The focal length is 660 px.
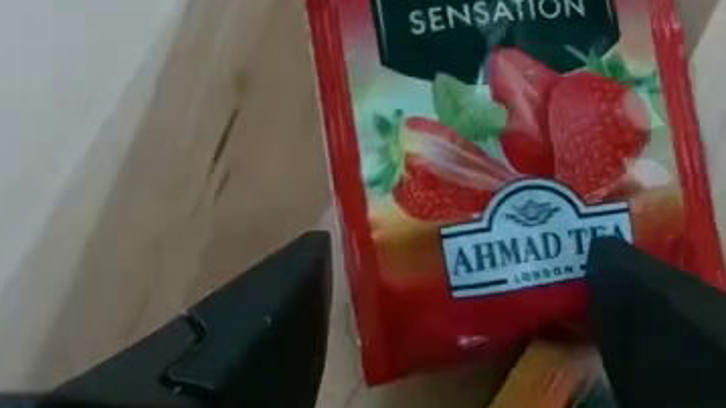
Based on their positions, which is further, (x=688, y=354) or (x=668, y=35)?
(x=668, y=35)

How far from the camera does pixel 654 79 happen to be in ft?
0.36

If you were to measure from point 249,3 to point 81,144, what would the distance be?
0.04m

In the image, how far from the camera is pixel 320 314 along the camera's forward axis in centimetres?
9.7

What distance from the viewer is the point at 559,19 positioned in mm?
110

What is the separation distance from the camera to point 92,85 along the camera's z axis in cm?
12.2

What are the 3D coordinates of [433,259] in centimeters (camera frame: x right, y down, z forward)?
(1.2, 0.9, 10.9)

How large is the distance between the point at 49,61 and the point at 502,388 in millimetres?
100

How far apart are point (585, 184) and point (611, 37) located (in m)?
0.03

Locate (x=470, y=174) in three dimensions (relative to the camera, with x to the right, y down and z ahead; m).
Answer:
(0.018, -0.005, 0.109)

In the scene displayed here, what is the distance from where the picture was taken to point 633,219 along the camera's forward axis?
0.11 meters

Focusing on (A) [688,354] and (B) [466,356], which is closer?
(A) [688,354]

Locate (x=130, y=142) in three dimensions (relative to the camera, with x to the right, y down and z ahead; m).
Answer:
(-0.041, -0.011, 0.121)

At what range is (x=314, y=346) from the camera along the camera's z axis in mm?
94

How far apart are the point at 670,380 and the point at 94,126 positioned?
103mm

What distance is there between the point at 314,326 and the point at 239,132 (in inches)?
1.66

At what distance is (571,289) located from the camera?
0.11m

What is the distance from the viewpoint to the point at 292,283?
0.280ft

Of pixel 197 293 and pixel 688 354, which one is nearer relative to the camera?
pixel 688 354

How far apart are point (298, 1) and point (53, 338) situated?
7.4cm

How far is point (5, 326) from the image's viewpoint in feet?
0.40
